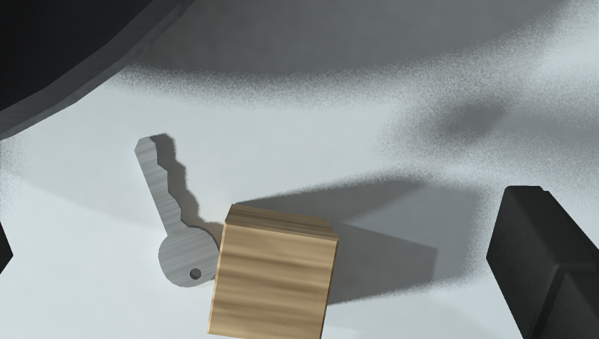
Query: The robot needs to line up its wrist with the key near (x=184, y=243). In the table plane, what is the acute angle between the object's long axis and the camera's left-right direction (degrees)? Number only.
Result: 70
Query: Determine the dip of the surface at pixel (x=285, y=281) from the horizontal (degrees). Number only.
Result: 0
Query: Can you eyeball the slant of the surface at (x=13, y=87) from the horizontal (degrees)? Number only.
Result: 54
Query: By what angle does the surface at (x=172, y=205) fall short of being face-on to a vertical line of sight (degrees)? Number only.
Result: 0
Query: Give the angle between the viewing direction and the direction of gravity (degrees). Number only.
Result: 6
